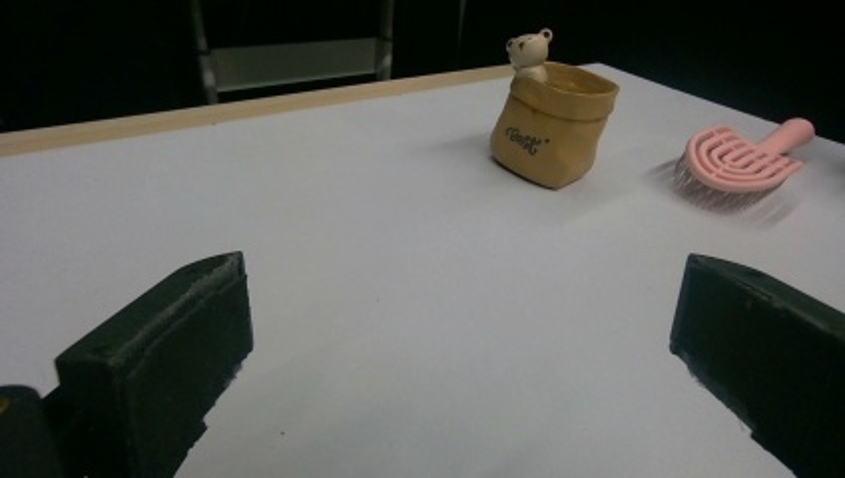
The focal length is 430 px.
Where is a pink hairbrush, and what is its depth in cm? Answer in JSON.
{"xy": [732, 170], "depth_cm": 34.0}
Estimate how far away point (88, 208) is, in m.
0.266
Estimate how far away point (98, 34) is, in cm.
111.8
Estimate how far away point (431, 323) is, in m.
0.222
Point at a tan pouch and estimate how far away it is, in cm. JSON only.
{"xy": [553, 118], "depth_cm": 31.1}
